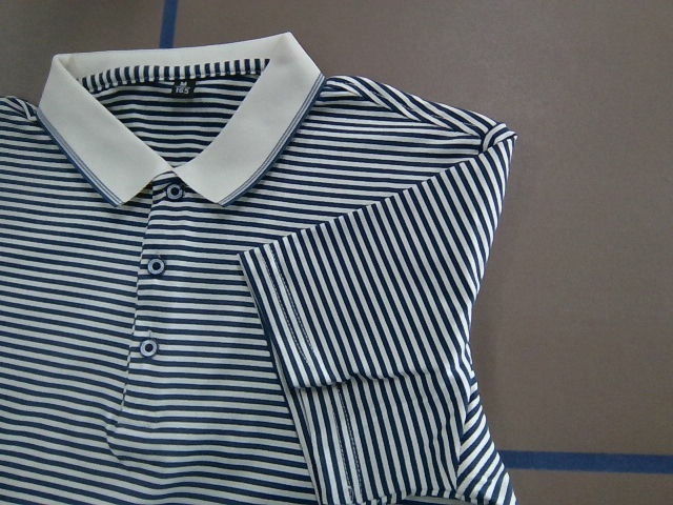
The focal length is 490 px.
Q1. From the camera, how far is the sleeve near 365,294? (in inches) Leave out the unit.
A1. 11.5

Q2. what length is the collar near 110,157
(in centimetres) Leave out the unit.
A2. 16.7

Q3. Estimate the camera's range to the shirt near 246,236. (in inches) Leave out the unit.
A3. 12.1

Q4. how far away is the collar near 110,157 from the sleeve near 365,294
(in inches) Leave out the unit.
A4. 7.4

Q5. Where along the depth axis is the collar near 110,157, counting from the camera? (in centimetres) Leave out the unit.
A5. 31.7

